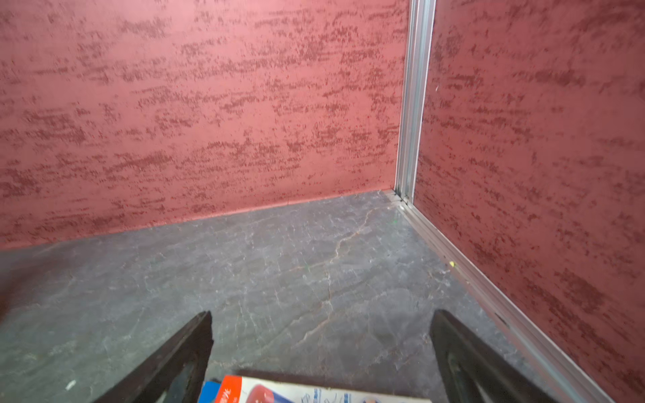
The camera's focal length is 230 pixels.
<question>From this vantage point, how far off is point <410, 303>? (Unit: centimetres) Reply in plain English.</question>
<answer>I'd estimate 27.4 centimeters.</answer>
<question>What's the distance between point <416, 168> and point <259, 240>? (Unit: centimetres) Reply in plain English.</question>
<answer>roughly 36.4 centimeters</answer>
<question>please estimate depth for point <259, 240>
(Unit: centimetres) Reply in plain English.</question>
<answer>40.5 centimeters or so.</answer>
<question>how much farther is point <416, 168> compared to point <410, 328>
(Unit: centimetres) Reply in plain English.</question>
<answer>Just about 25.7 centimeters.</answer>
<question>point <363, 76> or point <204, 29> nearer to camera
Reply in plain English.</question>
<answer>Point <204, 29>.</answer>
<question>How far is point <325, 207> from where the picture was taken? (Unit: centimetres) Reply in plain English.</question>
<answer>Maybe 47.8 centimeters.</answer>
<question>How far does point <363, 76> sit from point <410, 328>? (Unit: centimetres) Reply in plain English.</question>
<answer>~40.2 centimeters</answer>
